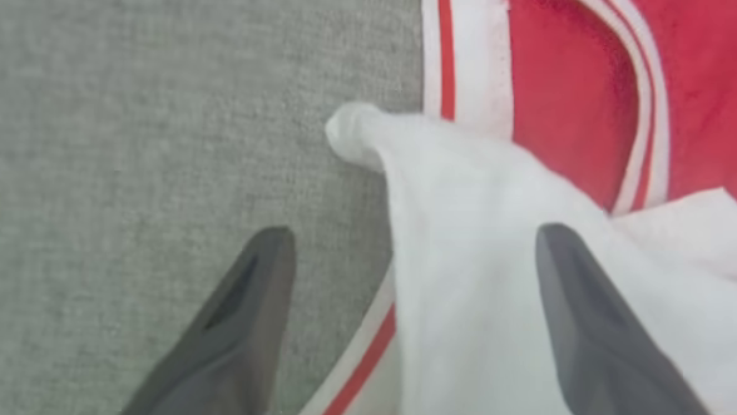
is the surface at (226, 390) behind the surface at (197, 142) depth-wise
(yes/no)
no

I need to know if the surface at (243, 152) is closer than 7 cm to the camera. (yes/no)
no

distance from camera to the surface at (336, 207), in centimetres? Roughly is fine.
15 cm

